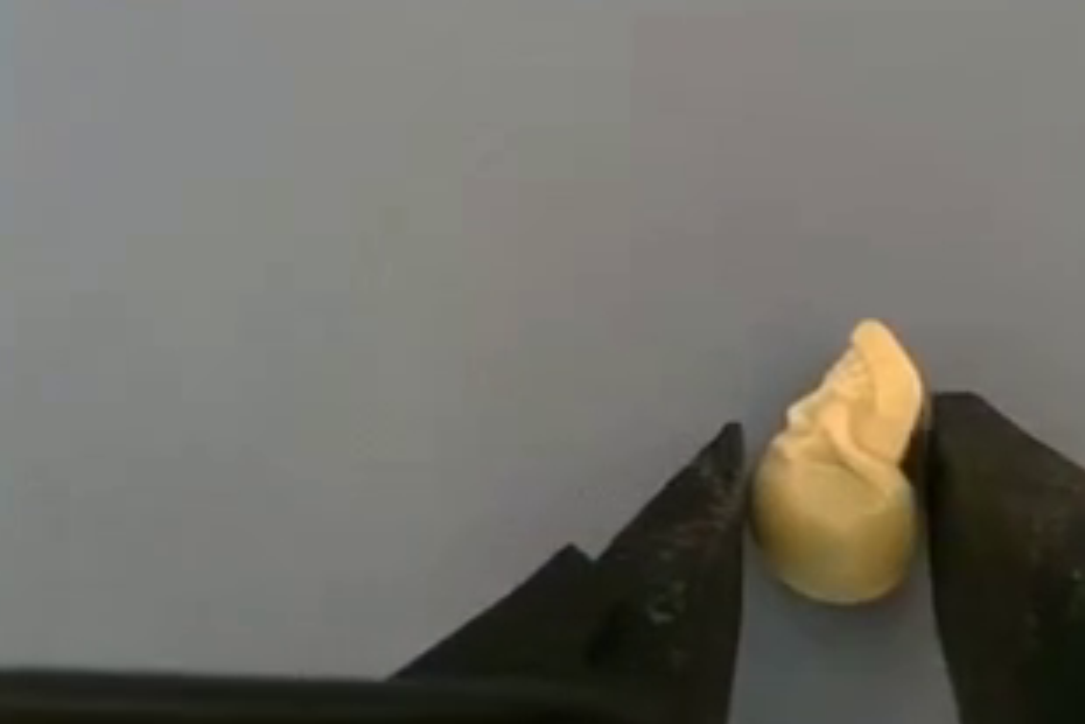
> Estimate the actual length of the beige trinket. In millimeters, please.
about 23 millimeters
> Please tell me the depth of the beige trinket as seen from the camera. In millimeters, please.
about 97 millimeters
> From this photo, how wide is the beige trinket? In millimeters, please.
about 13 millimeters
